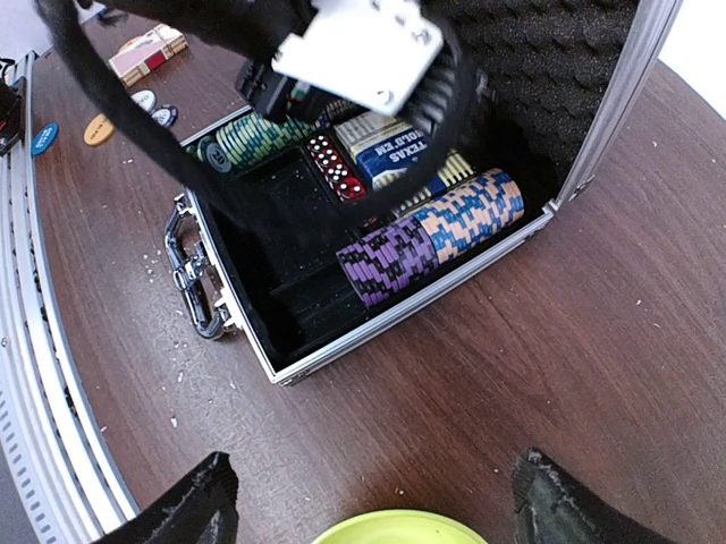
For the green plate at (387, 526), what's the left/right correction for the gripper (millimeters)? right: 9 millimetres
you're the gripper. is the handle less than 370 millimetres from your fingertips? yes
For the gripper to line up with the green plate, what vertical move in the gripper's own frame is needed (millimeters)? down: 124 millimetres
how far is the green plate in front of gripper along the direction its pointing
Report lengths in millimeters. 50 millimetres
